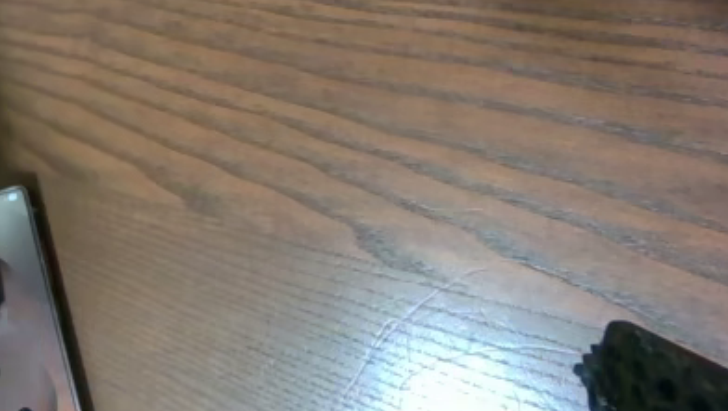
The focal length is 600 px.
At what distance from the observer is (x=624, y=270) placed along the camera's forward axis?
0.643 ft

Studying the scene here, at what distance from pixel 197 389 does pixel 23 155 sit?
0.511 ft

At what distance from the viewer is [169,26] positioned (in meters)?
0.251

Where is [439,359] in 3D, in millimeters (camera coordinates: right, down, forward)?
(25, 54, 221)

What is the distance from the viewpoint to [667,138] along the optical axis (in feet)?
0.616

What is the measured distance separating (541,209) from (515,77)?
43 millimetres

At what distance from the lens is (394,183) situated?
220 millimetres

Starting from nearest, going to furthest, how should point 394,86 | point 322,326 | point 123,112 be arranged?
point 394,86
point 322,326
point 123,112

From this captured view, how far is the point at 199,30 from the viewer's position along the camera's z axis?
0.246 metres

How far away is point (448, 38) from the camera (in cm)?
20.8

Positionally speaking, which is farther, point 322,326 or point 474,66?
point 322,326

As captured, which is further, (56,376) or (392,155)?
(56,376)

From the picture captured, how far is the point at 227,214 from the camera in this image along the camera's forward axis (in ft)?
0.820

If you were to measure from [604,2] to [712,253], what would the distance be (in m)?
0.078

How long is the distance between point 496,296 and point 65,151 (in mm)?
214

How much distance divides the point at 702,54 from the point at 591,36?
0.029 meters

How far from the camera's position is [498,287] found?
0.211 metres

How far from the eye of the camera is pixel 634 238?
0.637 feet

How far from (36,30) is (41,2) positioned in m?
0.015

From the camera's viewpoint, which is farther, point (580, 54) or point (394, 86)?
point (394, 86)

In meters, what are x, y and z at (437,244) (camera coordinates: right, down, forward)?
(0.024, 0.013, 0.217)

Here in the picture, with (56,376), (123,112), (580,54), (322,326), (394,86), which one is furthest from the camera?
(56,376)

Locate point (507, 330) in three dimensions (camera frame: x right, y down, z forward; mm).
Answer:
(46, 41, 211)
